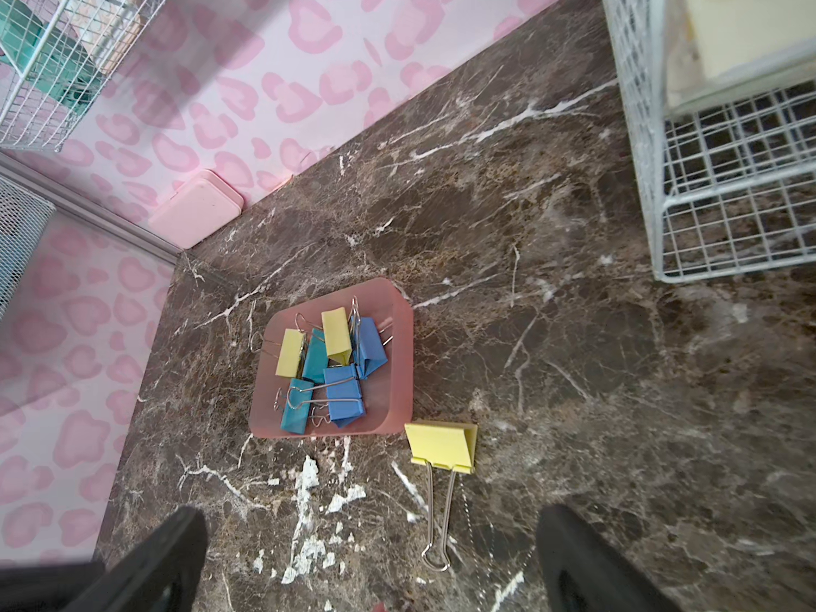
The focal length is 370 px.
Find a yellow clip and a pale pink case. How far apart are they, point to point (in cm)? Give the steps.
Yellow clip: pixel (336, 322), depth ~ 37.3 cm
Pale pink case: pixel (205, 204), depth ~ 65.9 cm
Gap in the image plane ~ 32.5 cm
Depth gap = 65.9 - 37.3 = 28.6 cm
Distance = sqrt(gap in the image plane**2 + depth gap**2) = sqrt(32.5**2 + 28.6**2) = 43.3 cm
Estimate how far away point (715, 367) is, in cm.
20.7
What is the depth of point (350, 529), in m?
0.32
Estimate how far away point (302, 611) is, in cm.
31.8
